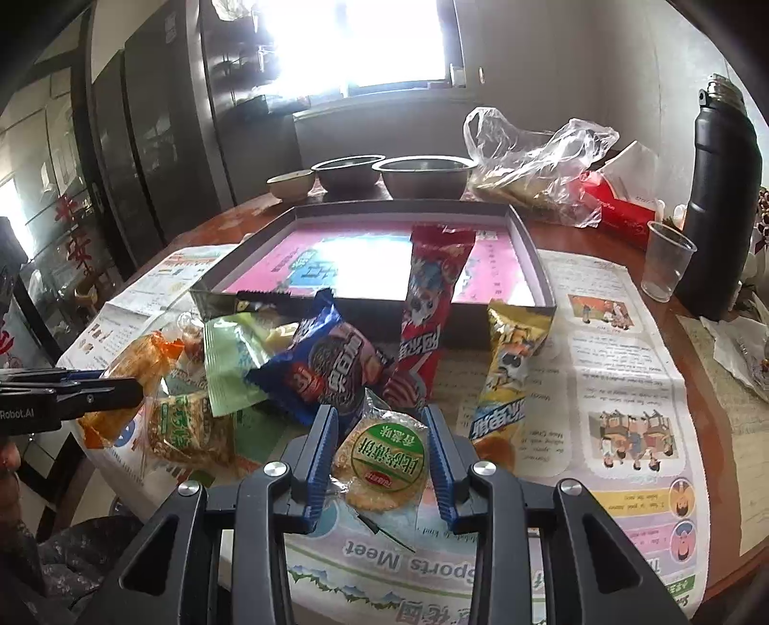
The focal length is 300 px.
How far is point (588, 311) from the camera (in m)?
0.21
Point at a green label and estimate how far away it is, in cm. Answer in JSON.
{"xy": [388, 452], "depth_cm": 10.2}
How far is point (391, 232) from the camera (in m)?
0.34
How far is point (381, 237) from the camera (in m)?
0.33
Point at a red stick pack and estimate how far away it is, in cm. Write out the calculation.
Location: (439, 252)
Edges: (412, 409), (445, 227)
Size in pixels = sqrt((445 - 412)^2 + (409 - 227)^2) = 185 px
Real size: about 10.4 cm
Depth = focal length * real size / size in pixels = 300 * 10.4 / 185 = 16.9 cm
